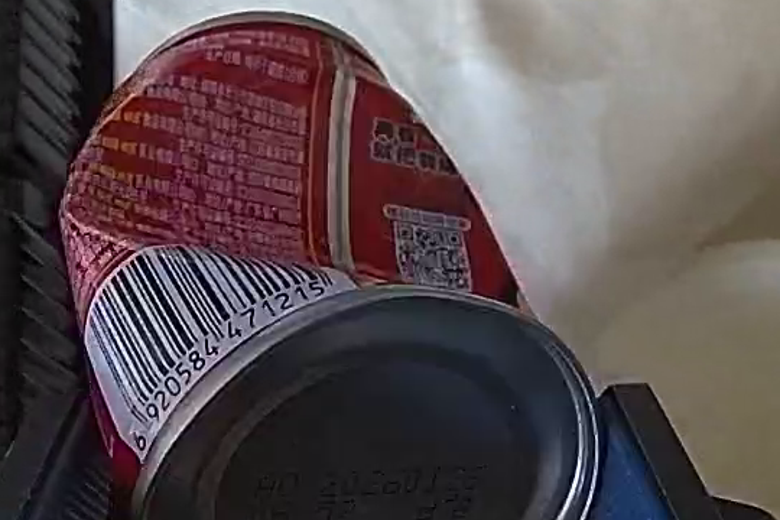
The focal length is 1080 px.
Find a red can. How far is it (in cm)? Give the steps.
Location: (252, 179)
Edge pixels: (77, 296), (427, 128)
Span in the image = sqrt((427 - 77)^2 + (296 - 128)^2) = 388 px
Actual span: about 4.1 cm
Depth = focal length * actual span / span in the image = 1080 * 4.1 / 388 = 11.4 cm
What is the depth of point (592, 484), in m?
0.10
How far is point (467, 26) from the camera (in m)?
0.23
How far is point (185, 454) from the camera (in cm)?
8.8
